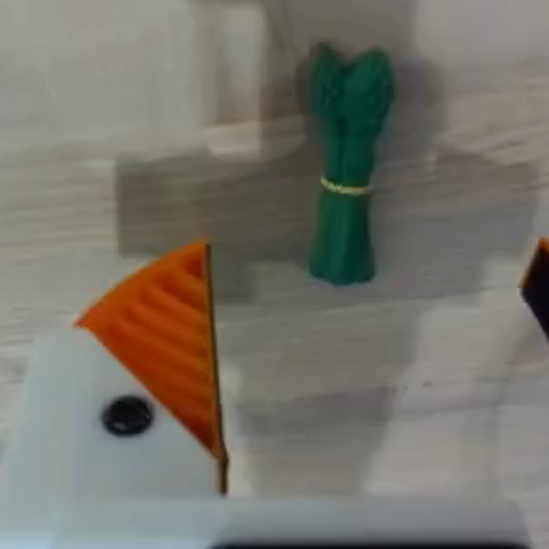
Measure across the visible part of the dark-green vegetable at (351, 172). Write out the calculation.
True size ~ 9.5 cm
Edge pixels: (351, 57), (351, 283)
Apparent size = 283 - 57 = 226 px
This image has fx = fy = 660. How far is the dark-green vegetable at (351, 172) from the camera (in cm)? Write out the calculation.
Distance from the camera = focal length * true size / apparent size = 660 * 9.5 / 226 = 27.7 cm
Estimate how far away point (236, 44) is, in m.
0.282
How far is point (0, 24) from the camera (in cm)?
28.1
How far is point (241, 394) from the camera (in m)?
0.317
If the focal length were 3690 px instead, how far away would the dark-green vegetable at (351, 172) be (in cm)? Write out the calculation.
Distance from the camera = focal length * true size / apparent size = 3690 * 9.5 / 226 = 155.1 cm
